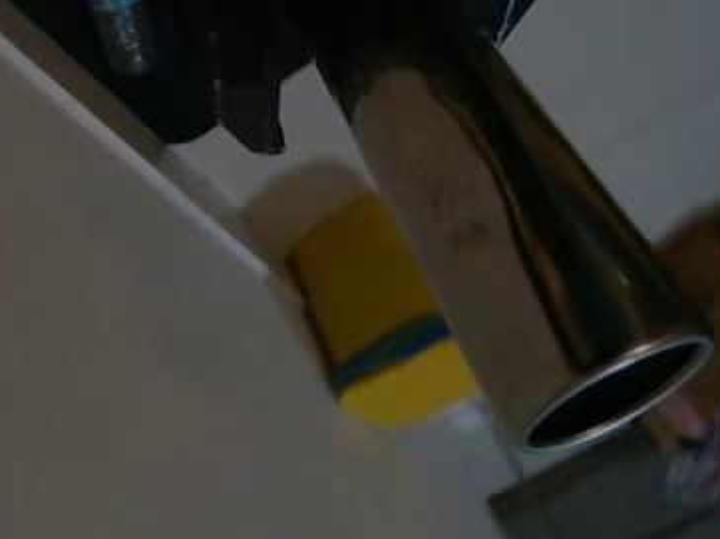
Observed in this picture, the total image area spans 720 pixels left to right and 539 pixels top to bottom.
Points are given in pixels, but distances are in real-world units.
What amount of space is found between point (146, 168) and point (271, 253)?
0.257 meters

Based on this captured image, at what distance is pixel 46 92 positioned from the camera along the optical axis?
25.48 inches

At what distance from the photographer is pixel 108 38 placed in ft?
2.161

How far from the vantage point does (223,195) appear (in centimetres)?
91.7

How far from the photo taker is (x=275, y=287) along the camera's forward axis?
965 mm

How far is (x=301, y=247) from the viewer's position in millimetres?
1020

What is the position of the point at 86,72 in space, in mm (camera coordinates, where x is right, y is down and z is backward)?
(-257, -185, -711)

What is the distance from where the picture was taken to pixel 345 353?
946 millimetres

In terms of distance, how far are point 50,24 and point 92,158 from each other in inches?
4.85

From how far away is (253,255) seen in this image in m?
0.918

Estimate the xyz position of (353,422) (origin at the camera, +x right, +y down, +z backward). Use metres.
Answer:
(-0.010, 0.183, -0.963)

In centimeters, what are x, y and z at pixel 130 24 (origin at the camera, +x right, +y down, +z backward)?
(-19.7, -21.1, -65.3)

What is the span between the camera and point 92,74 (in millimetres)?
718

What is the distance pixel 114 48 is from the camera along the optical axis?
66.5 centimetres
